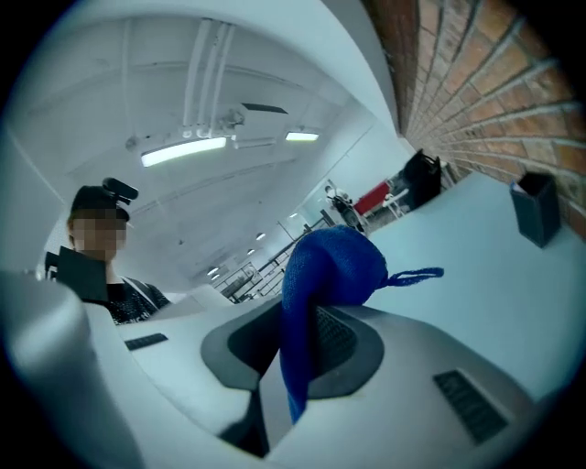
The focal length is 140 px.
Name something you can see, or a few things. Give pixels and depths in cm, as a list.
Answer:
- cloth (324, 270): 9.7 cm

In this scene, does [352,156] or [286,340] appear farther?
[352,156]

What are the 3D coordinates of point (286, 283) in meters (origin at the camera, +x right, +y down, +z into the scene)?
(-0.007, 0.040, 0.097)

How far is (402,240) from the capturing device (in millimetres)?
582

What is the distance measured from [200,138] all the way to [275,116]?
127.0 centimetres

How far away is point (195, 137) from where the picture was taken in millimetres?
1476

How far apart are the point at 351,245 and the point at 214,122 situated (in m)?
2.111

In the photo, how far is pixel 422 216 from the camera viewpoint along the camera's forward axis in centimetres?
58.7

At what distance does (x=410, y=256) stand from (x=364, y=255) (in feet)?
1.769

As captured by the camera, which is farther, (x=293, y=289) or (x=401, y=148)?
(x=401, y=148)

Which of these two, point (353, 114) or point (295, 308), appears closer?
point (295, 308)

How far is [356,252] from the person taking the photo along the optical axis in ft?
0.319

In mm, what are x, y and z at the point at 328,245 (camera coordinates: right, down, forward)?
(25, 12, 101)

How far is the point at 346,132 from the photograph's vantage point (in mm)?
3619

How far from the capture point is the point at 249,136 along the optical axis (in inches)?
80.00

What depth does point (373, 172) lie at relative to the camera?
3.781 m

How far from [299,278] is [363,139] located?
15.597 ft

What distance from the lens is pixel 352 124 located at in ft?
11.029
